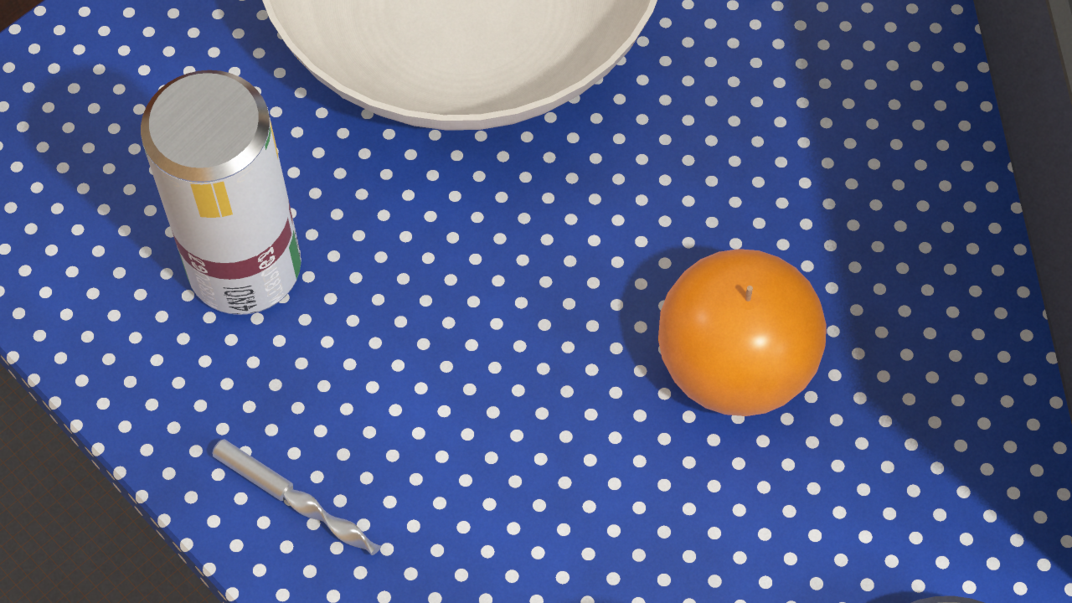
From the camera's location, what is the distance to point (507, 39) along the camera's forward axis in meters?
1.078

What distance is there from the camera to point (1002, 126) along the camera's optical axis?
1056 millimetres

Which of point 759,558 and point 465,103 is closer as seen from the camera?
point 759,558

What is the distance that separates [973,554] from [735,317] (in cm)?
14.9

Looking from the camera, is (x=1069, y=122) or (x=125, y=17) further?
(x=125, y=17)

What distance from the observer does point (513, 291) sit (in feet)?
3.355

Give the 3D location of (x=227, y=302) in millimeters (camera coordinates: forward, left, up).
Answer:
(1003, 140, -1)

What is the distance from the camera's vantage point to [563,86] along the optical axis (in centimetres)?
104.5

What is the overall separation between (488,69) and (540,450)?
19.8 centimetres

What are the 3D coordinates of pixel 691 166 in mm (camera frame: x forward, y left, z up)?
(1051, -74, 64)

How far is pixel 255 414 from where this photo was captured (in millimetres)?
997

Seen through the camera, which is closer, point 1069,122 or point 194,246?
point 1069,122

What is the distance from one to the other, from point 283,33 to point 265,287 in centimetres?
11.9

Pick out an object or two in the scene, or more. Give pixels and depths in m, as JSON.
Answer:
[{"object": "can", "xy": [223, 190], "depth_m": 0.910}]

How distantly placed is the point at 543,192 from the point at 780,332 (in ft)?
0.517

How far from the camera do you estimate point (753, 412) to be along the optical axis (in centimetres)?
96.4

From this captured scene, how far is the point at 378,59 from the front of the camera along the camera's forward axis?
107.1 cm

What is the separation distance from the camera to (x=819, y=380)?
1.002m
